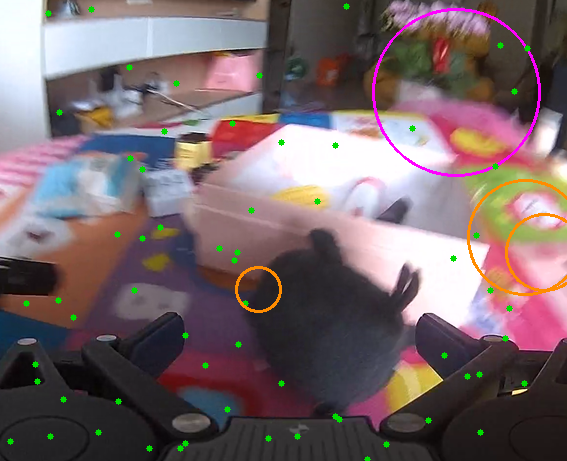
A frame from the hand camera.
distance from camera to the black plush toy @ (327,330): 14.8 cm
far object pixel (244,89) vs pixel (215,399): pixel (244,89)
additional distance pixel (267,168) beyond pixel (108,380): 28.4 cm
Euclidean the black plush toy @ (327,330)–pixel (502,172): 49.0 cm
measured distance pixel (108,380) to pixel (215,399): 11.8 cm
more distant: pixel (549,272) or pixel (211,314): pixel (549,272)
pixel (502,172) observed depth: 49.3 cm
